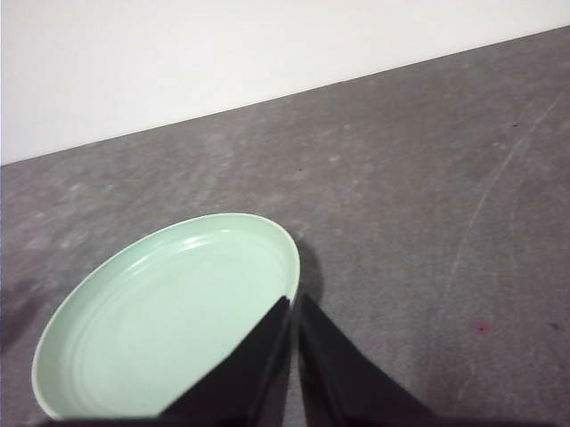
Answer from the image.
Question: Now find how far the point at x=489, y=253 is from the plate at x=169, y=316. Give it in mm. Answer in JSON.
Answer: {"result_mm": 241}

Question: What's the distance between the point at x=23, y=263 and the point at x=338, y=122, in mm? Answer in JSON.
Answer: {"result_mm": 424}

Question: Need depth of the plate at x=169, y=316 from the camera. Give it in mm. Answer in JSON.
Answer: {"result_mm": 314}

